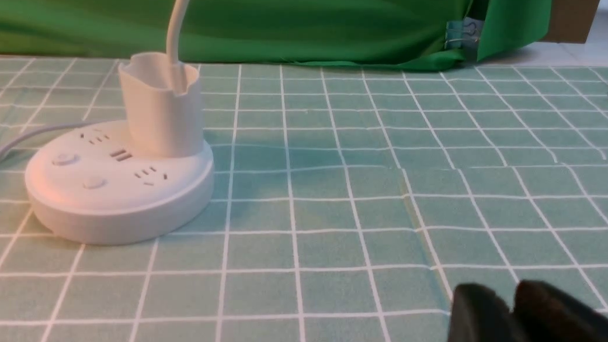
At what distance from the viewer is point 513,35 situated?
670 mm

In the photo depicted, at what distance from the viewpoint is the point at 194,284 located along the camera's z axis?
1.083 feet

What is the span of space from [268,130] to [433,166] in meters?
0.155

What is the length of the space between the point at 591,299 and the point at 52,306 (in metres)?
0.333

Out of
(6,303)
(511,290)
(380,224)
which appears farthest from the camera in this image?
(380,224)

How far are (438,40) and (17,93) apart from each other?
1.551 ft

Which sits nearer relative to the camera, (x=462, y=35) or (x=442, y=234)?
(x=442, y=234)

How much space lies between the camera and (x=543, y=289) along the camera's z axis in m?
0.112

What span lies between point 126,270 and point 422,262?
0.196m

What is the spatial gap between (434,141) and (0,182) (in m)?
0.372

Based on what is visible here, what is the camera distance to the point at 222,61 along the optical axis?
628mm

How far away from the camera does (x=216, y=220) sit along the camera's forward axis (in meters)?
0.384

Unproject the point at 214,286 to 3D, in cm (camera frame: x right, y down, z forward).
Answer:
(-5.6, 7.2, 33.0)

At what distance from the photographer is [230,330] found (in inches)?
11.90

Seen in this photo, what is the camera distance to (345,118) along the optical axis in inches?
20.83

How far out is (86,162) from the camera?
382 millimetres

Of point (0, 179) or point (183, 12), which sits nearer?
point (183, 12)

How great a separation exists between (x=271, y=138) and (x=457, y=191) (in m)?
0.171

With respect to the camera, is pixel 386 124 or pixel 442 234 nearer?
pixel 442 234

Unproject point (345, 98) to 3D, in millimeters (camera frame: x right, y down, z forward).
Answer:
(44, -77, 567)

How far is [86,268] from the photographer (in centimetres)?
33.8

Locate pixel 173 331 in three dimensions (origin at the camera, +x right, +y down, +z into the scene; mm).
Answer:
(-74, 91, 299)

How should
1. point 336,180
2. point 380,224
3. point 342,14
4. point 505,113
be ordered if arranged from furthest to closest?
point 342,14 → point 505,113 → point 336,180 → point 380,224
